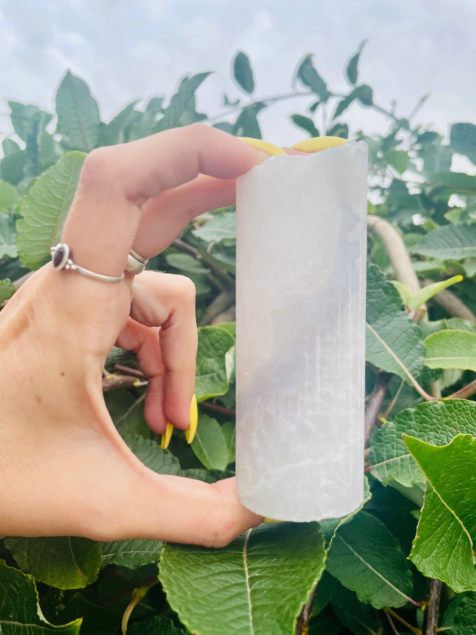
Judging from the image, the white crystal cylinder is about 9 centimetres long.
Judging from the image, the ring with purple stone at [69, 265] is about 2 centimetres long.
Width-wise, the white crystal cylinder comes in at 3 centimetres.
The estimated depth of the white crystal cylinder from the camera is 15 centimetres.
